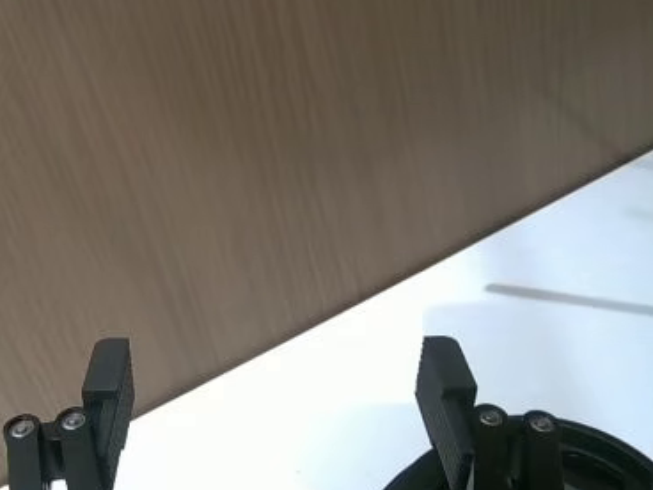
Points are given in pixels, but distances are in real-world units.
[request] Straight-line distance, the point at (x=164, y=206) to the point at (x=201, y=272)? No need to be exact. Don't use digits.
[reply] Five centimetres.
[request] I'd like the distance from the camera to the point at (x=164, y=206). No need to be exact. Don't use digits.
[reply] Thirty-eight centimetres.
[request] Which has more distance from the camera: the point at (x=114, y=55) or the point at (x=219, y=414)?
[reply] The point at (x=219, y=414).
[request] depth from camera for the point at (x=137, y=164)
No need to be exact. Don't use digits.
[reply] Thirty-six centimetres.
